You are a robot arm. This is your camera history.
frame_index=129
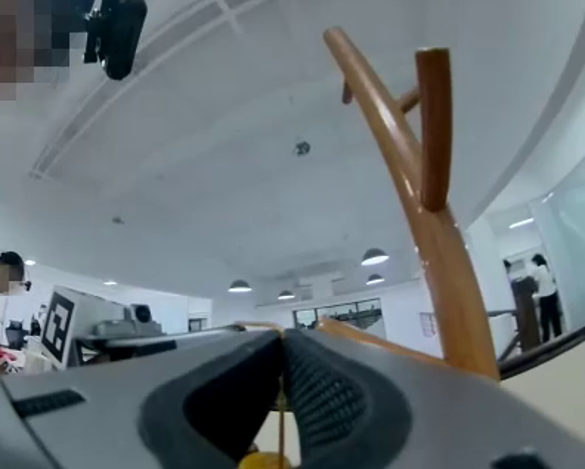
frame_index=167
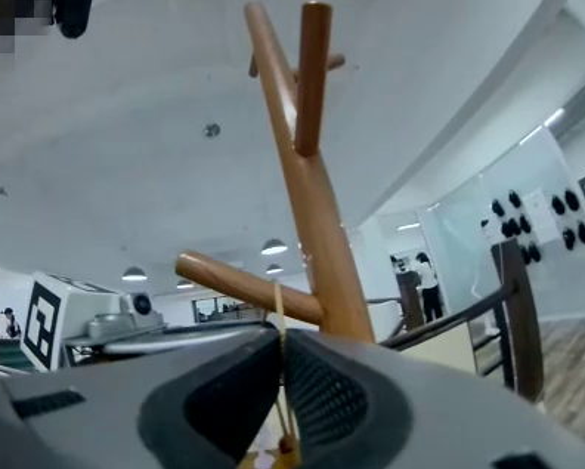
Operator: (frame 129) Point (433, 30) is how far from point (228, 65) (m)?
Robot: 2.18
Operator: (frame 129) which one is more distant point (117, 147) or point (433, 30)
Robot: point (117, 147)
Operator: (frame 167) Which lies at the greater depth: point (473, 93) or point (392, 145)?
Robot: point (392, 145)
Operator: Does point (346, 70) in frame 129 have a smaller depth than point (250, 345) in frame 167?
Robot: No.
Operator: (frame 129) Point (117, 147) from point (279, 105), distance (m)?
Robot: 2.39
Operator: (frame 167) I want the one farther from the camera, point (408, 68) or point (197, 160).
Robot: point (197, 160)
